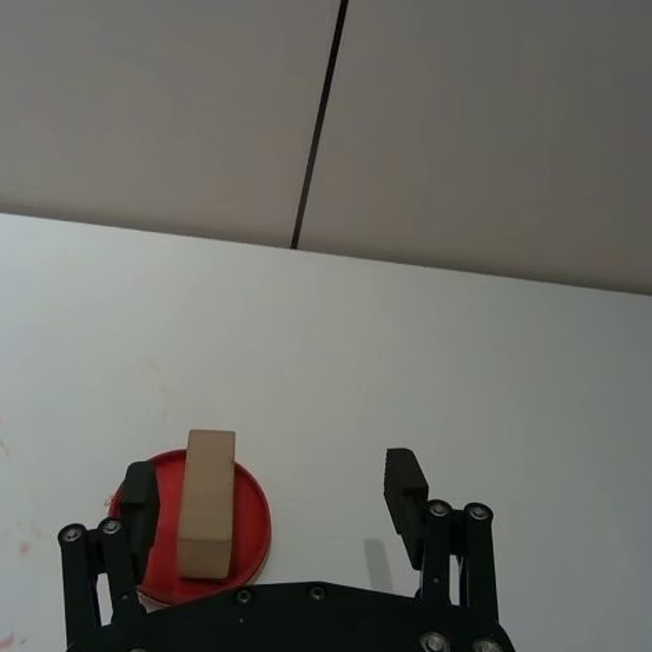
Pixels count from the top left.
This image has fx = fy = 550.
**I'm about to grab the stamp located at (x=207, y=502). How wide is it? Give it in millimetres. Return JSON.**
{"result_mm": 19}

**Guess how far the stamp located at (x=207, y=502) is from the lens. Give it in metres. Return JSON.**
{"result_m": 0.20}

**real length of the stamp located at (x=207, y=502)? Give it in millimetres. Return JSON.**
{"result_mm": 54}

